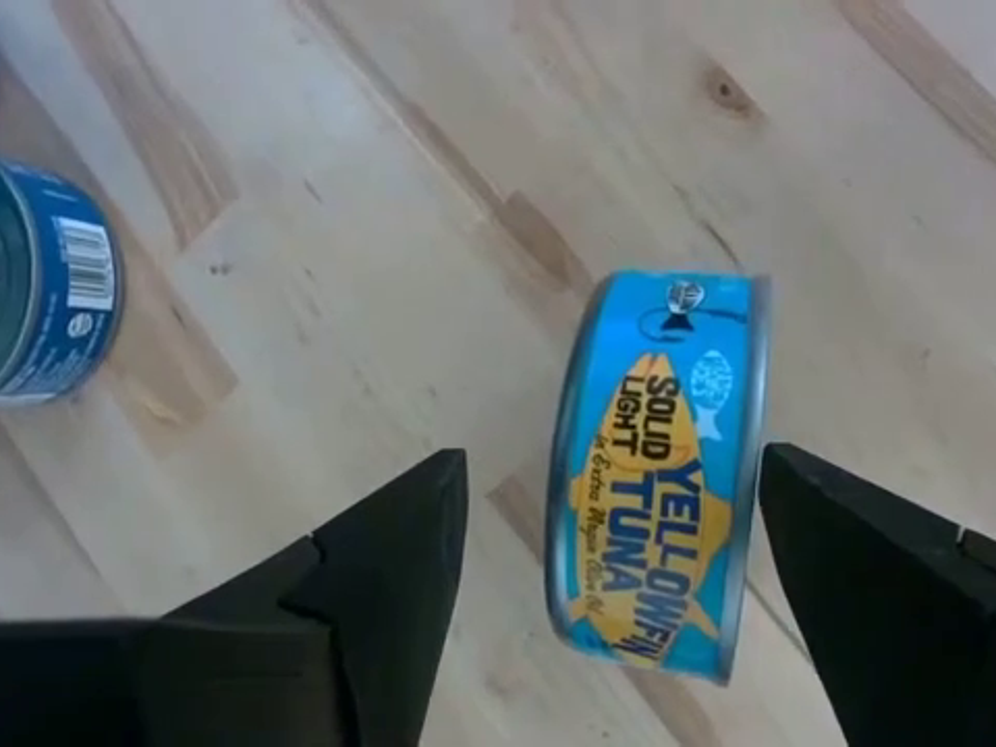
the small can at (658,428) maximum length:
7 centimetres
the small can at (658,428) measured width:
3 centimetres
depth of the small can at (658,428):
11 centimetres
